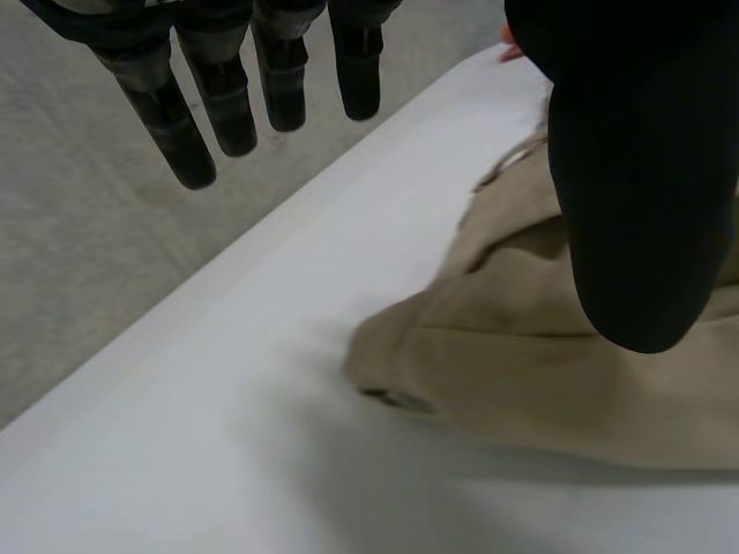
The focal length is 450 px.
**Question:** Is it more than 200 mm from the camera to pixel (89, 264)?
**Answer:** Yes

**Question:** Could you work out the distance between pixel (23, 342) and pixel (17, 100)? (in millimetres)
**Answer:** Around 256 mm

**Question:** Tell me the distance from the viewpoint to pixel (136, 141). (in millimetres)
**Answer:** Around 542 mm

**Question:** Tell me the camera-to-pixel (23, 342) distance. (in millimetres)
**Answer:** Around 486 mm

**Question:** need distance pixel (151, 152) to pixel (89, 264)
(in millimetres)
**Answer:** Around 154 mm

